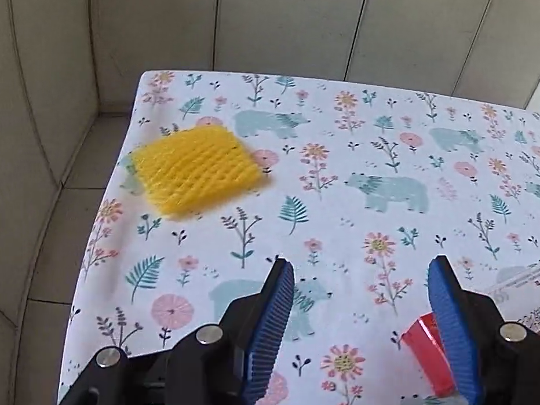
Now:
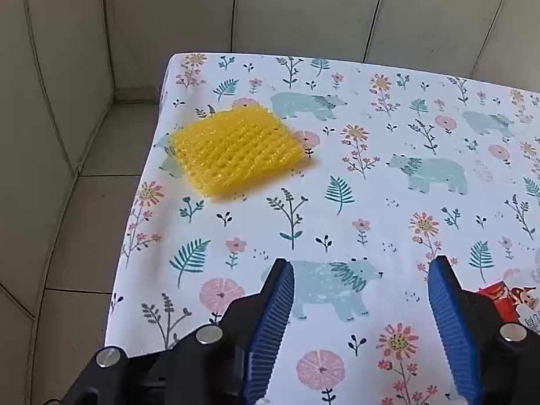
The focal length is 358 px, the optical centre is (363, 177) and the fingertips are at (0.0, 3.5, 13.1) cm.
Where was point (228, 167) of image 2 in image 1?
[184, 185]
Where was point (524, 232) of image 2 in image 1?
[486, 251]
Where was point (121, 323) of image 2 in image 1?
[78, 334]
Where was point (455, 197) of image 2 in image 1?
[414, 216]
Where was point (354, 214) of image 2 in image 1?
[307, 234]
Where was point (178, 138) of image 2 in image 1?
[138, 157]
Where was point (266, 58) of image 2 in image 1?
[233, 75]
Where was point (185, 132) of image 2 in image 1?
[145, 151]
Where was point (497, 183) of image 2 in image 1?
[461, 201]
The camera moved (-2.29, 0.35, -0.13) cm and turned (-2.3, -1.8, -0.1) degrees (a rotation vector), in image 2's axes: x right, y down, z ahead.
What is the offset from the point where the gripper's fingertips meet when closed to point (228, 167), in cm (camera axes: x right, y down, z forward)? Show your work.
In image 1: (184, 185)
Lens distortion: too large to triangulate
Estimated depth ≈ 20.6 cm
Right of the camera ≈ -8.2 cm
Down from the camera ≈ -0.6 cm
From the fingertips = (right, down, depth) − fingertips = (-8.2, -0.6, 20.6) − (0.0, 3.5, 13.1) = (-8.2, -4.1, 7.5) cm
Would the fingertips close on that exact spot? no
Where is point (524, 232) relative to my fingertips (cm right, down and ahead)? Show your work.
In image 1: (486, 251)
Lens distortion: too large to triangulate
Estimated depth ≈ 24.8 cm
Right of the camera ≈ 12.1 cm
Down from the camera ≈ 4.1 cm
From the fingertips = (right, down, depth) − fingertips = (12.1, 4.1, 24.8) − (0.0, 3.5, 13.1) = (12.1, 0.6, 11.7) cm
Would the fingertips close on that exact spot? no
